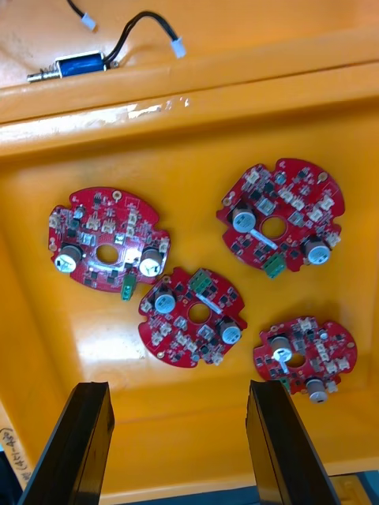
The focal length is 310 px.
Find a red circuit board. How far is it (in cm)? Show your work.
Position in the image: (90, 219)
Endpoints: (49, 222), (166, 257)
Size in the image = √((166 − 49)² + (257 − 222)²) = 122 px
Physical size ≈ 9.0 cm
Distance = focal length × physical size / size in the image = 310 × 9.0 / 122 = 22.9 cm
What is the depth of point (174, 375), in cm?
29.6
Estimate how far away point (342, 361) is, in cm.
27.4
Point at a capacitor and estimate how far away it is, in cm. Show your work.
Position in the image: (69, 258)
Endpoints: (60, 270), (75, 246)
Size in the image = √((75 − 60)² + (270 − 246)²) = 28 px
Physical size ≈ 2.1 cm
Distance = focal length × physical size / size in the image = 310 × 2.1 / 28 = 23.2 cm
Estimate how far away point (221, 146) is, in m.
0.221
